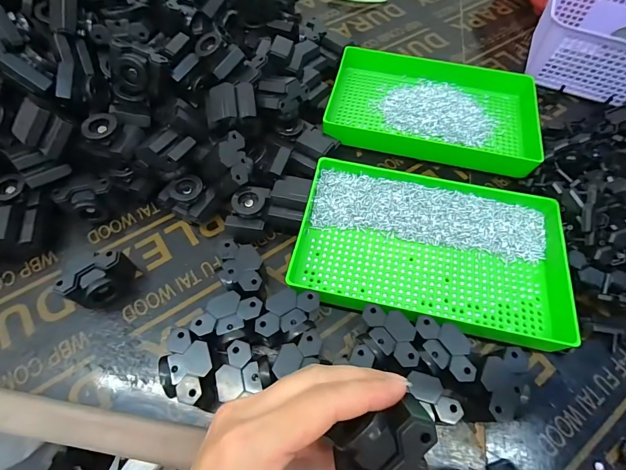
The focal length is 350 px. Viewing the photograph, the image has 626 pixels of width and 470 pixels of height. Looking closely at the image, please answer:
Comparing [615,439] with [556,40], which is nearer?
[615,439]

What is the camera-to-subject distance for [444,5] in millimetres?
587

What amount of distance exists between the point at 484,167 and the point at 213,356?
1.185 feet

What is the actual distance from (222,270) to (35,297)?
184 mm

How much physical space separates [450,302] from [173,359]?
9.56 inches

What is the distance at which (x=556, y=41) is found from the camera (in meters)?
0.439

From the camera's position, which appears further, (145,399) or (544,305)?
(544,305)

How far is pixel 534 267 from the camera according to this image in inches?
13.37

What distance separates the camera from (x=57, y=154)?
327mm

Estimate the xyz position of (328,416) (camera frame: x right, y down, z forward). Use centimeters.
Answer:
(0.7, 8.4, 16.2)

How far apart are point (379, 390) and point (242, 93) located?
311 mm

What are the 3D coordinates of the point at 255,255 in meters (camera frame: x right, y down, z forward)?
(-0.051, 0.018, 0.312)

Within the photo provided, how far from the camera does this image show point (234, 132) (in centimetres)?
35.0

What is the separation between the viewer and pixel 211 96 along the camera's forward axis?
361mm

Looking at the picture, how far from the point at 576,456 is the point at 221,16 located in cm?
56.5

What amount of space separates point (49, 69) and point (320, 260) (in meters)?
0.313

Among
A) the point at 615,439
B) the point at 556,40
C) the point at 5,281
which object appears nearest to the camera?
the point at 615,439

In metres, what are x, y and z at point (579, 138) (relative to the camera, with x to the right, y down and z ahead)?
(0.298, -0.107, 0.390)

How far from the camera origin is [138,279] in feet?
1.131

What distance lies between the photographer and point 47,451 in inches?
26.44

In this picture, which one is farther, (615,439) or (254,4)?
(254,4)

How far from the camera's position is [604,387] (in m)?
0.299

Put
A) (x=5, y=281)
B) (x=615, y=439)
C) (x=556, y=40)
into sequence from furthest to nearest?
(x=556, y=40) → (x=5, y=281) → (x=615, y=439)
